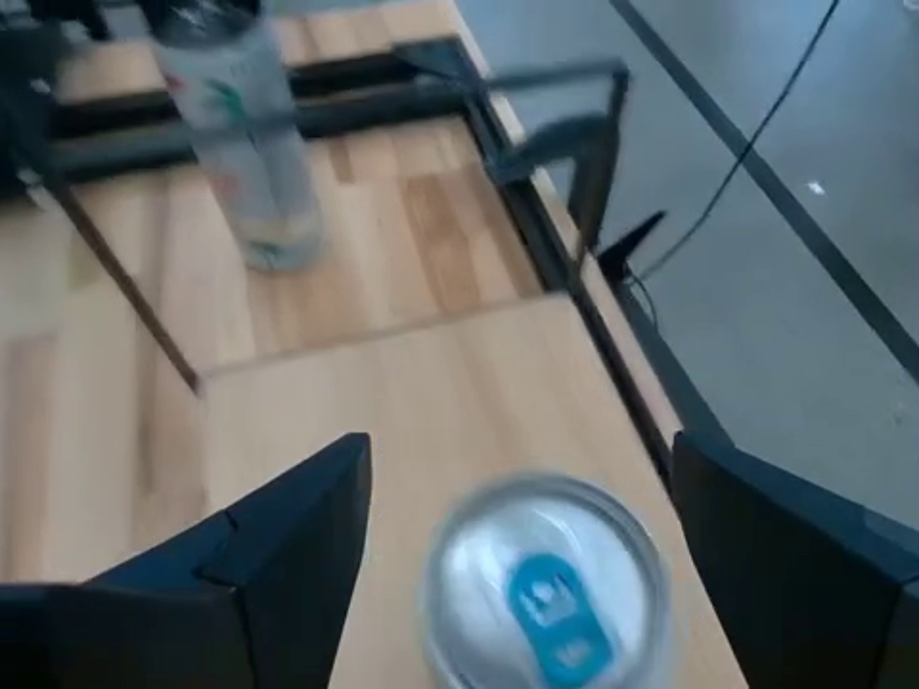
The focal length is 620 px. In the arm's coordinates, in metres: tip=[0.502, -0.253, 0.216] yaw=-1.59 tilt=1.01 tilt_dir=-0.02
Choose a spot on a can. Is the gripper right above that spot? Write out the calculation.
Can: pixel (546, 578)
Spot straight below the gripper: (518, 522)
Offset right in the image ≈ 0.005 m
Offset up in the image ≈ -0.012 m
Image right, in the arm's axes = (cos(yaw), sin(yaw)) = (cos(-1.59), sin(-1.59)) = (-0.019, -1.000)
Image up, in the arm's axes = (-sin(yaw), cos(yaw)) = (1.000, -0.019)
Move = offset right · image right + offset up · image up = 0.005 · (-0.019, -1.000) + (-0.012) · (1.000, -0.019) = (-0.012, -0.005) m
Target = tip + move = (0.502, -0.253) + (-0.012, -0.005) = (0.490, -0.258) m
Length of the move = √((-0.012)² + (-0.005)²) = 0.013 m
Lined up (within 0.02 m)? 0.013 < 0.02, so yes
